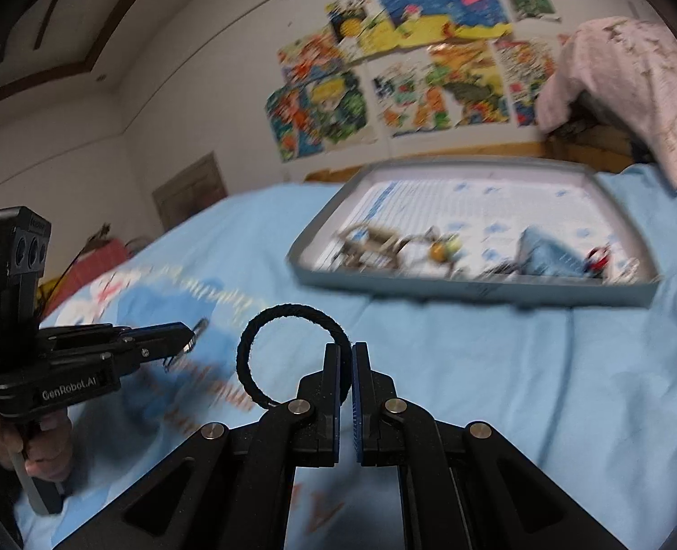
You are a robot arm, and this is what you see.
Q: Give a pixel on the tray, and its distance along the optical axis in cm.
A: column 473, row 287, 18.7 cm
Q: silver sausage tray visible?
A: no
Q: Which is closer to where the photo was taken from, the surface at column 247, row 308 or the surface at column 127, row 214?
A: the surface at column 247, row 308
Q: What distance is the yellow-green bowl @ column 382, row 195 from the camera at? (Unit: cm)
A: not in this picture
